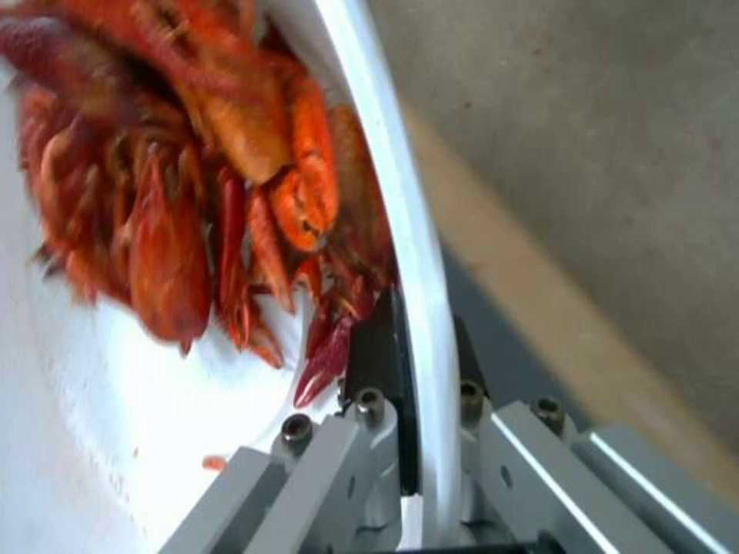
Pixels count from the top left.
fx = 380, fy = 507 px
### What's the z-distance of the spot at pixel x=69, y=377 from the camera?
195 mm

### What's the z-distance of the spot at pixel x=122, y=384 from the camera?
197 mm

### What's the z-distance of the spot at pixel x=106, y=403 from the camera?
198 mm

